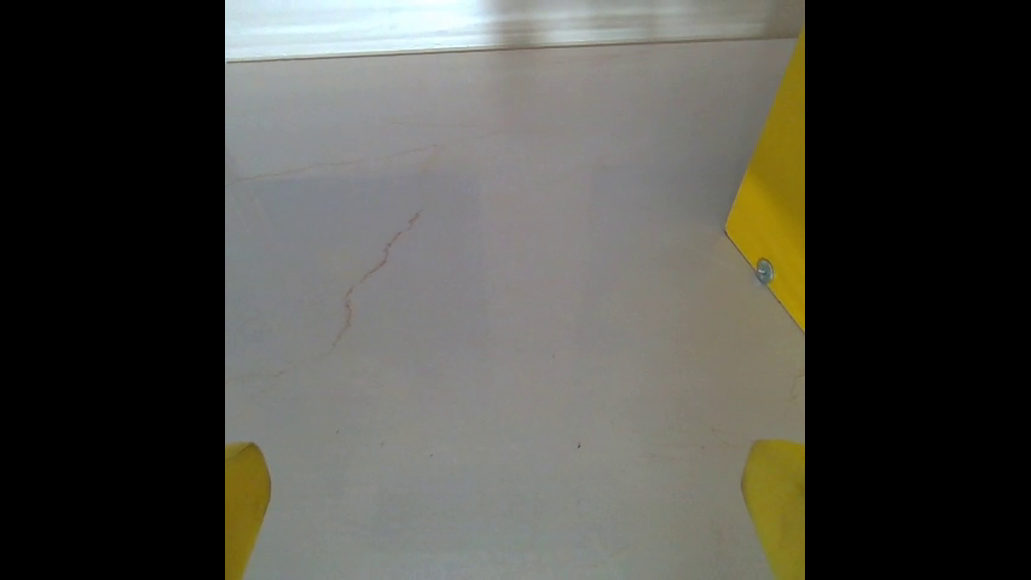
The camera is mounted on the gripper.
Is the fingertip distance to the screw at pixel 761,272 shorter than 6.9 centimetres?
No
